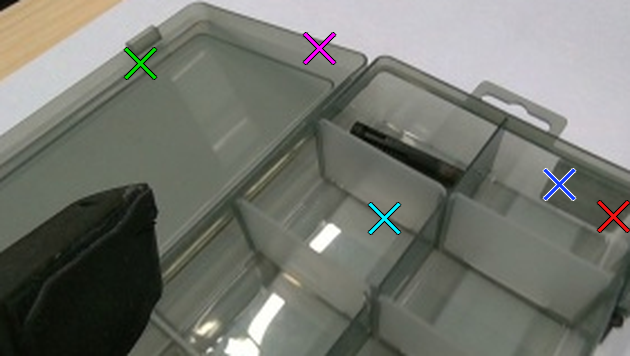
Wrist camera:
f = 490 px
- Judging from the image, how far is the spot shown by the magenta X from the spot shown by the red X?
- ~15.9cm
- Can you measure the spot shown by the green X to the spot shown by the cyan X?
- About 16.6cm.
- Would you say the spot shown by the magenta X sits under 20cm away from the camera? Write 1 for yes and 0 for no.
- 0
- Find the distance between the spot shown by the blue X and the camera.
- 19.6cm from the camera.
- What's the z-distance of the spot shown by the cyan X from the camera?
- Approximately 22.0cm.
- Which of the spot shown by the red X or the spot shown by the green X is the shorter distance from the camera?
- The spot shown by the red X.
